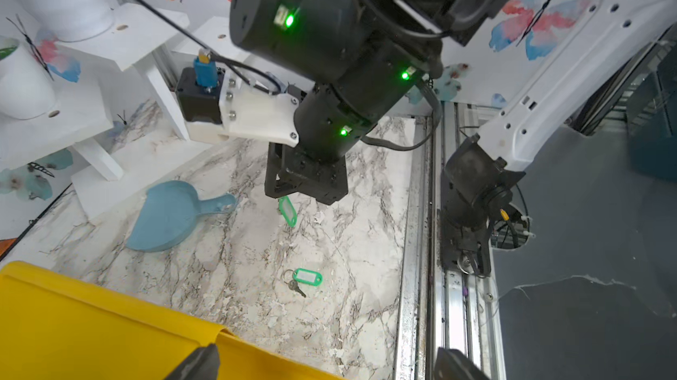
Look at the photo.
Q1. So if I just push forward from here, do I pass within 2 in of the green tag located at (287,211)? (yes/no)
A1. No.

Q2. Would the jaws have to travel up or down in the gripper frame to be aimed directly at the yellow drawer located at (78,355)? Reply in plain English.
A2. In the end effector's frame, the vertical direction toward the yellow drawer located at (78,355) is down.

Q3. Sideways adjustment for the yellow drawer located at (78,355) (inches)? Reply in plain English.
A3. The arm's lateral step to align the jaws with the yellow drawer located at (78,355) is 6.6 in left.

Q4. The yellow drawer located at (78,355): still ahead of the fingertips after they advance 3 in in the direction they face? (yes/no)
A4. No.

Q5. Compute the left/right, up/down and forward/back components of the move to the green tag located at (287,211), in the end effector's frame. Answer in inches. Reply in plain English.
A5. In the end effector's own frame, reaching the green tag located at (287,211) takes a move of 2.0 in left, 3.8 in down and 11.0 in forward.

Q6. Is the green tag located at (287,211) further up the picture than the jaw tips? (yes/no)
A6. Yes.

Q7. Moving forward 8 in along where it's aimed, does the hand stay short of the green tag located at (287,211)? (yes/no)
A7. Yes.

